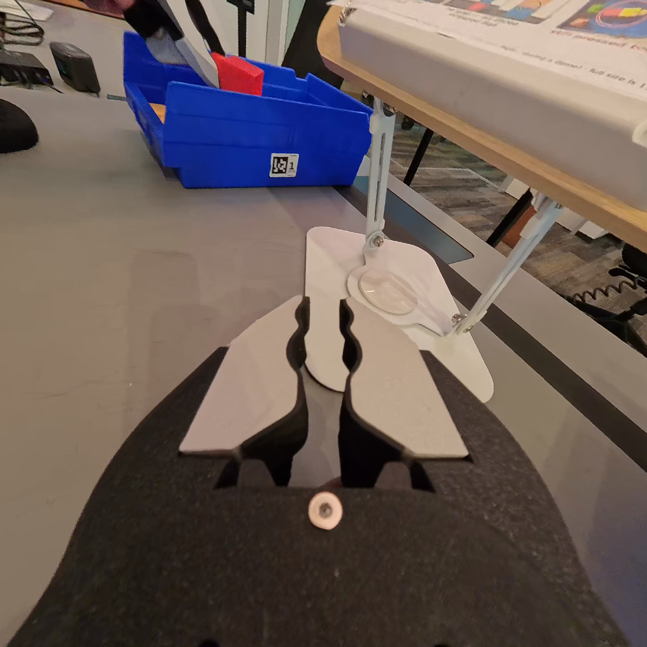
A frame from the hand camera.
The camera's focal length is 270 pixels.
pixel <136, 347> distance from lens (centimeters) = 18
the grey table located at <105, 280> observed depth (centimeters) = 21
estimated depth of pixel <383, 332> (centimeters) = 10
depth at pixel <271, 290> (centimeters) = 25
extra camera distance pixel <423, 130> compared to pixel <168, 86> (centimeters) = 418
